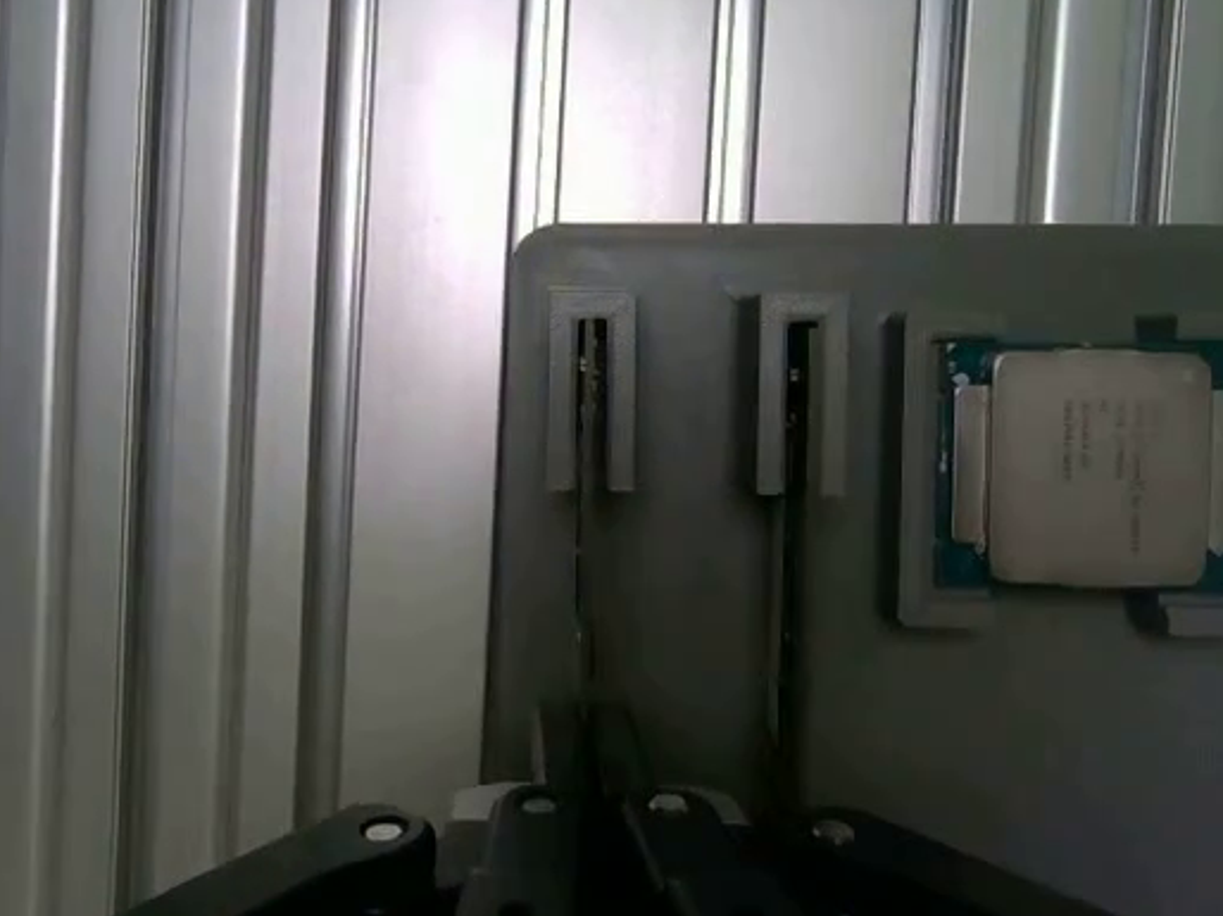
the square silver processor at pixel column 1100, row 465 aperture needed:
4.1 centimetres
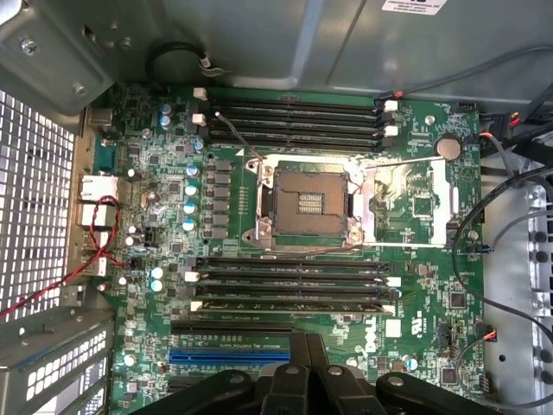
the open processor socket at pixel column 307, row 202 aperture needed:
7.0 centimetres
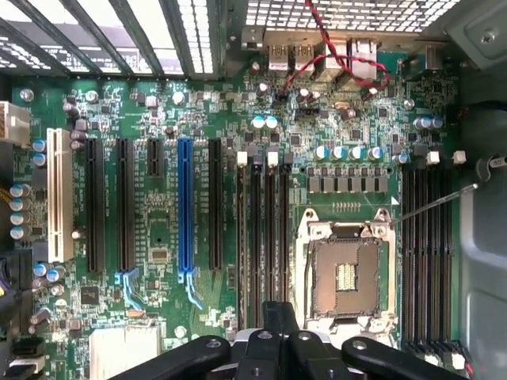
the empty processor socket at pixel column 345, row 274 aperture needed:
4.8 centimetres
